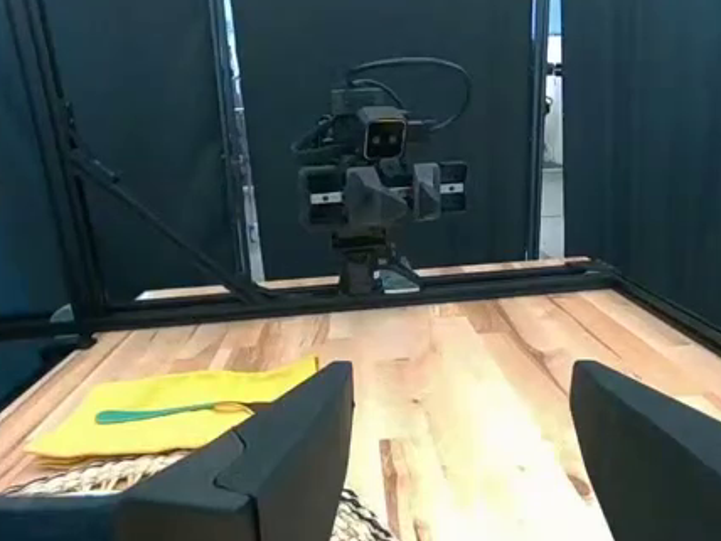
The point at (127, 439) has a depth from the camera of 0.47 m.
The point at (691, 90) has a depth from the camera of 1.52 m.
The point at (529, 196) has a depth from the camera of 1.56 m.
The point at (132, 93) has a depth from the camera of 1.45 m.
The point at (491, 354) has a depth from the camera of 0.59 m.
